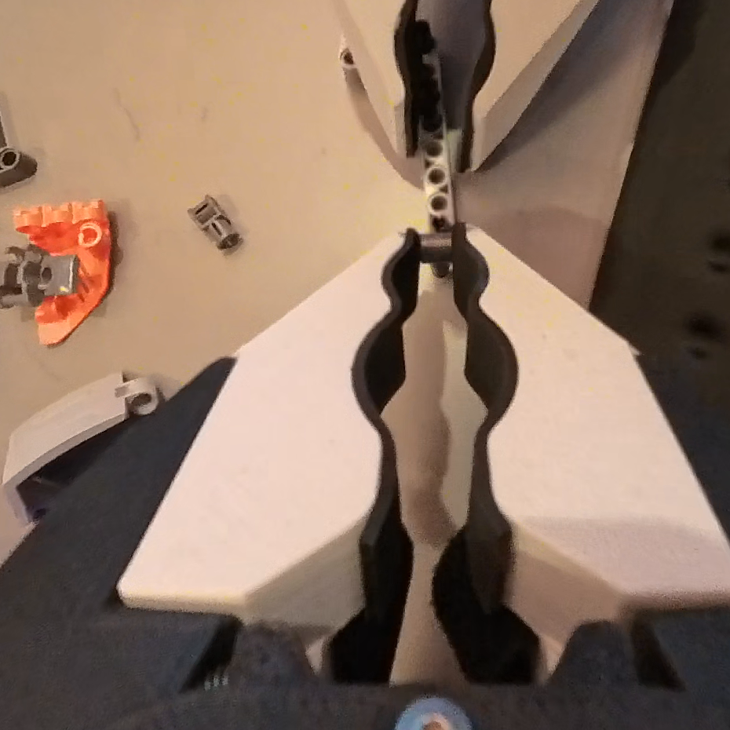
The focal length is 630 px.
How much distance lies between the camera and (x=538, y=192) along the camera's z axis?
0.562 feet

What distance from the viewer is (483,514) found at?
0.240 ft

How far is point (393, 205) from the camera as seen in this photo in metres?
0.181

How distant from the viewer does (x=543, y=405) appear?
0.084 metres

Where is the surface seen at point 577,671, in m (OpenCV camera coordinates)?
(0.020, 0.027, 0.057)

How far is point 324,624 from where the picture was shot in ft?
0.247

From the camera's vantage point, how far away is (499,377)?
96 millimetres

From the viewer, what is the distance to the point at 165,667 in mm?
63

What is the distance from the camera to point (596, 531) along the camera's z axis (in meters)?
0.069

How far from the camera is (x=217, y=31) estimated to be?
0.196 m
